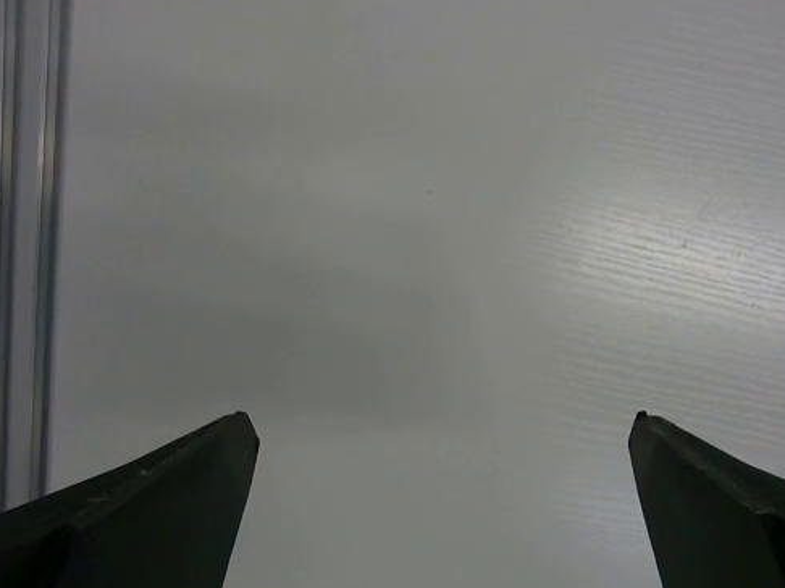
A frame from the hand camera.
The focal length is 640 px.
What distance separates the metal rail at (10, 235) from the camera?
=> The depth is 28.3 cm.
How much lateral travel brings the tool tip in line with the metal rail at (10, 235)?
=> Just about 19.9 cm to the left.
